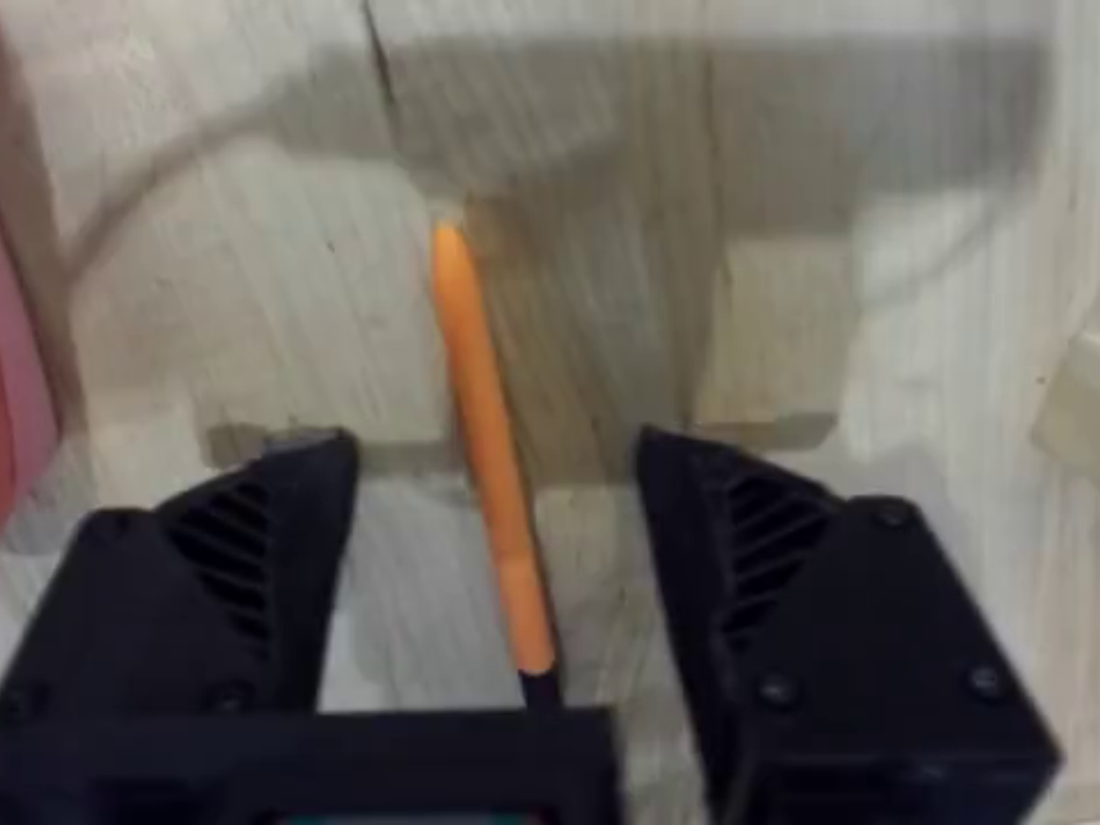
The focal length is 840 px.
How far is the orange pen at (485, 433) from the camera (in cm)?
21.2
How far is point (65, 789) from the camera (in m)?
0.095
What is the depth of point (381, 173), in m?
0.183
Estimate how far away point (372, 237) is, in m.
0.188
